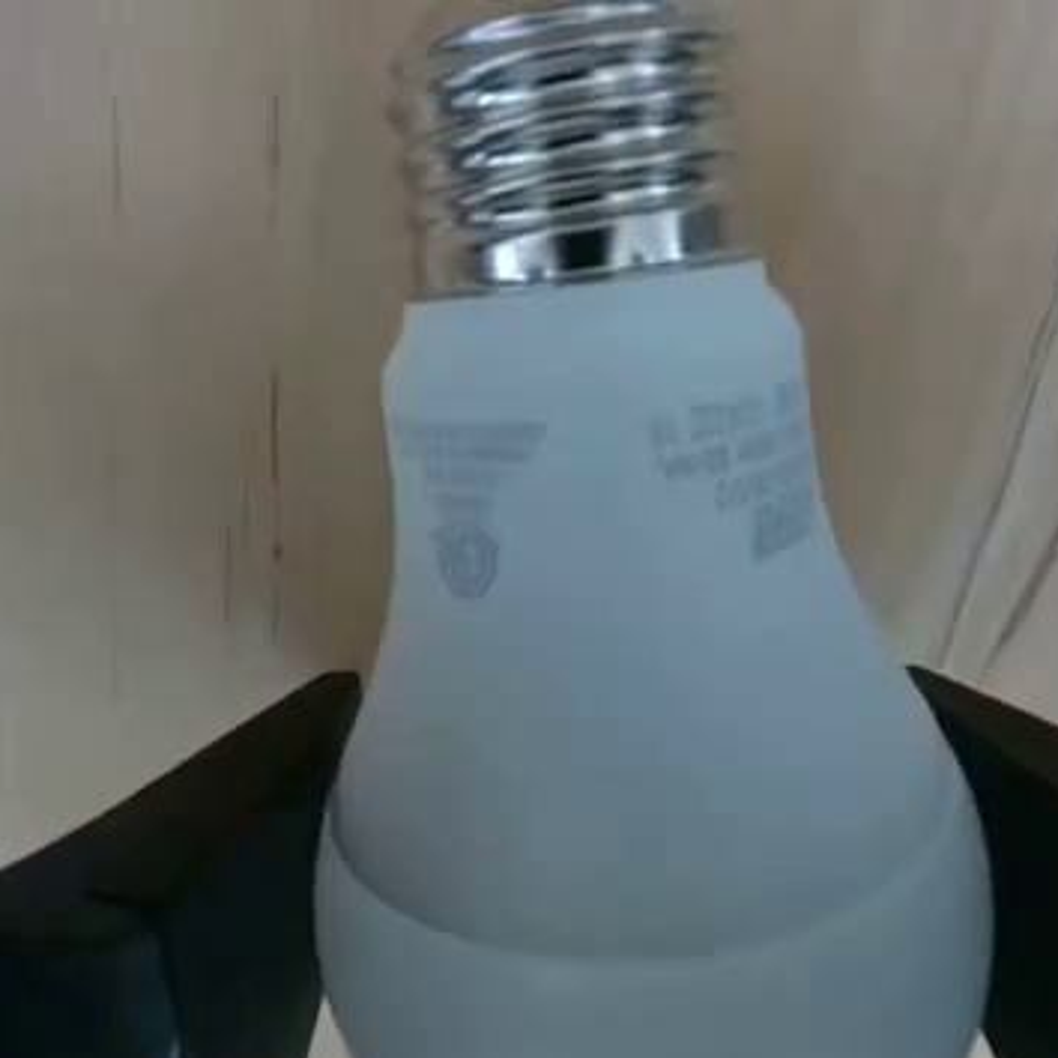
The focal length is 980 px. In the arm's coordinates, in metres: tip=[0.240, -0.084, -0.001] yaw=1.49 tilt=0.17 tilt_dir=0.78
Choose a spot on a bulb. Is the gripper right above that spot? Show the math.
Bulb: pixel (653, 868)
Where the gripper would land: (612, 668)
Gap right in the picture ≈ -0.007 m (as if seen from straight overhead; perspective puts the point's pixel right of the landing spot)
Gap up in the picture ≈ 0.015 m (as if seen from straight overhead; perspective puts the point's pixel below the landing spot)
Picture right, in the arm's axes = (cos(yaw), sin(yaw)) = (cos(1.49), sin(1.49)) = (0.081, 0.997)
Picture up, in the arm's axes = (-sin(yaw), cos(yaw)) = (-0.997, 0.081)
Move = gap right × picture right + gap up × picture up = -0.007 × (0.081, 0.997) + 0.015 × (-0.997, 0.081) = (-0.016, -0.006) m
New position = tip + move = (0.240, -0.084) + (-0.016, -0.006) = (0.224, -0.090) m
Distance to move = √((-0.016)² + (-0.006)²) = 0.017 m
Lined up (within 0.02 m)? 0.017 < 0.02, so yes
